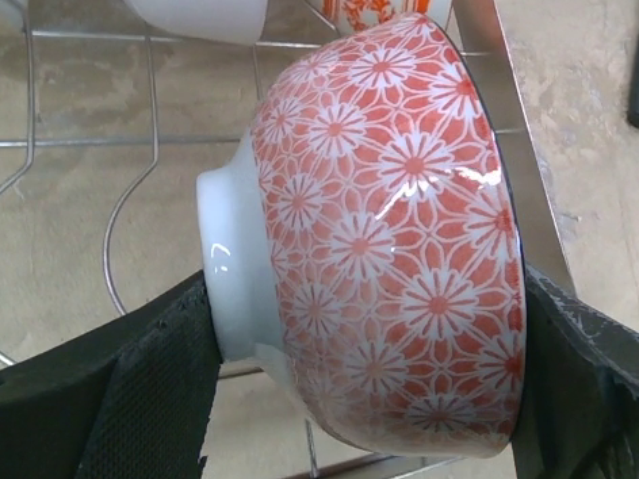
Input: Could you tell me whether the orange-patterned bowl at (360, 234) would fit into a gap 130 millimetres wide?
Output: Yes.
